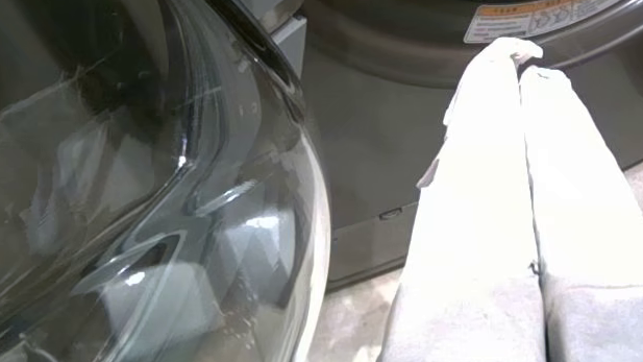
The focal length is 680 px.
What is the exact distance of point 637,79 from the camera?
2.244ft

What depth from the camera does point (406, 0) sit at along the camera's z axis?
1.767ft

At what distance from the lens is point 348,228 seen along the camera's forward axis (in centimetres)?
73.6

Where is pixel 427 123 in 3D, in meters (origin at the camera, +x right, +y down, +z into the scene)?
(0.099, -0.054, 0.623)

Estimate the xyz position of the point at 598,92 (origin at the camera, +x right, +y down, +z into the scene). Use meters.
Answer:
(0.291, -0.093, 0.673)

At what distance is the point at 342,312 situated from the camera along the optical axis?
0.83 metres

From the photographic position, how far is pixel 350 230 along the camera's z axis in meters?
0.74

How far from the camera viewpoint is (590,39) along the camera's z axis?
2.002 ft

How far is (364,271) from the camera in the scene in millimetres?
828

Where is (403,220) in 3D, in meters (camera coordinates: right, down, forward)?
(0.093, 0.043, 0.760)

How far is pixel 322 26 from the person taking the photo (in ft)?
1.64

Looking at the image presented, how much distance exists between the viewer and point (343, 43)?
1.704 ft
